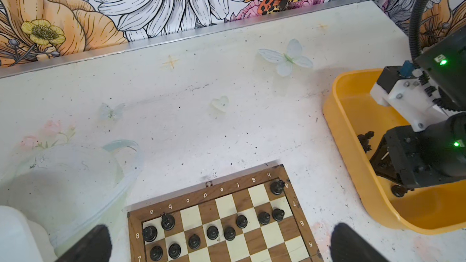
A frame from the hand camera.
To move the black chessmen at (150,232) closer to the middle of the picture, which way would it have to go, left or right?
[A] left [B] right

[B] right

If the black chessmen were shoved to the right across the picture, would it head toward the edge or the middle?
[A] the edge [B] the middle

[B] the middle

